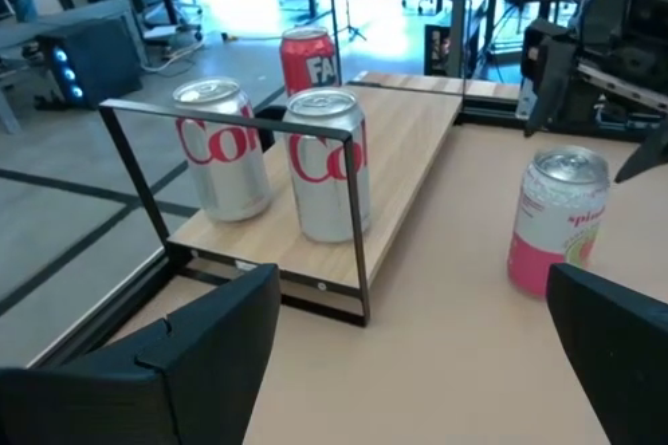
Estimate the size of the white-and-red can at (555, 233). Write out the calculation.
Real span ~ 12.8 cm
Endpoints: (543, 295), (573, 146)
Apparent span = sqrt((573 - 543)**2 + (295 - 146)**2) = 152 px
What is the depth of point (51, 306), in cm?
140.7
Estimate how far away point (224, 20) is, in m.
3.805
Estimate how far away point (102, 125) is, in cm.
247.6
